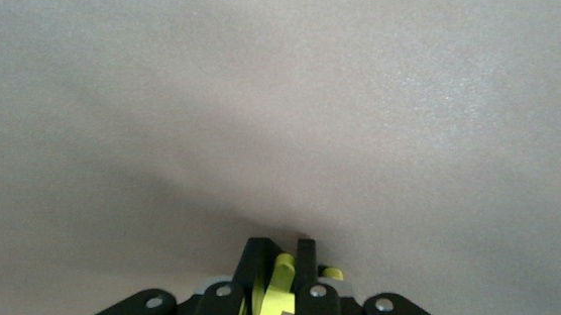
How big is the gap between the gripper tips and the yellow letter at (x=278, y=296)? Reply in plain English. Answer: The gap between the jaw tips and the yellow letter at (x=278, y=296) is about 1.7 cm.
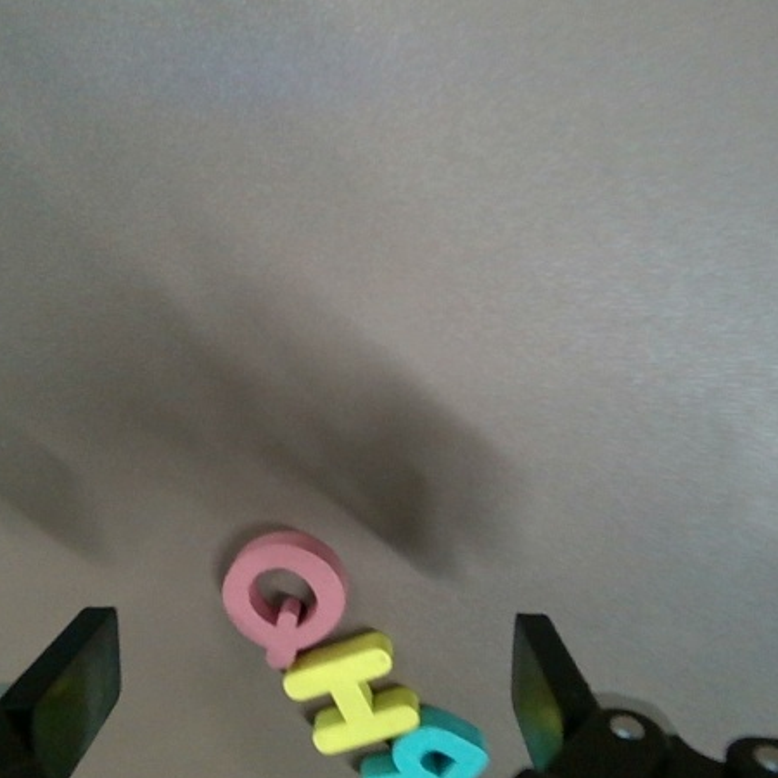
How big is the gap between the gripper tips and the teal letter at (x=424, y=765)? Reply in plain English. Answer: The gap between the jaw tips and the teal letter at (x=424, y=765) is about 6.0 cm.
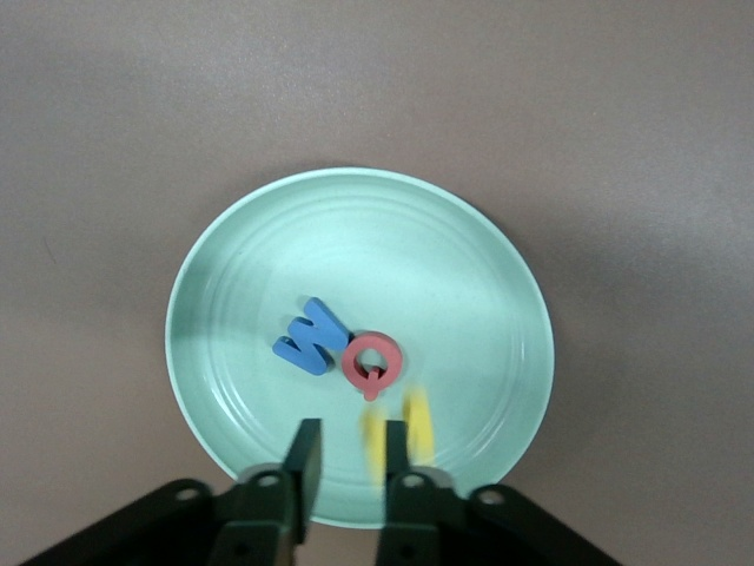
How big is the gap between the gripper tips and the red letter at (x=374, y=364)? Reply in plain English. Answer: The gap between the jaw tips and the red letter at (x=374, y=364) is about 9.4 cm.
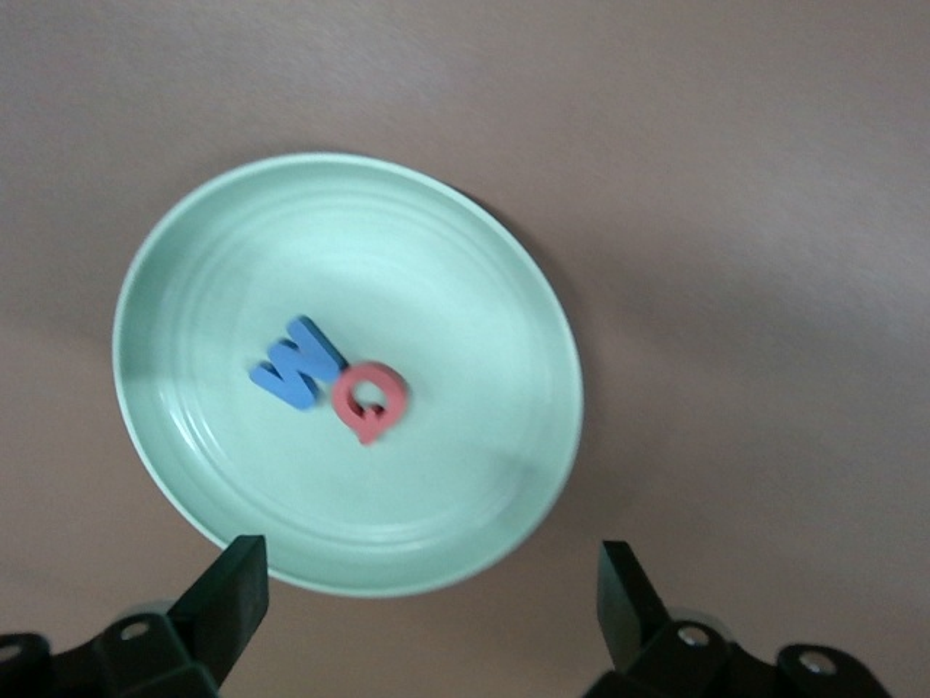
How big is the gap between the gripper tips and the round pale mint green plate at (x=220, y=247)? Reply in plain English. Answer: The gap between the jaw tips and the round pale mint green plate at (x=220, y=247) is about 16.2 cm.
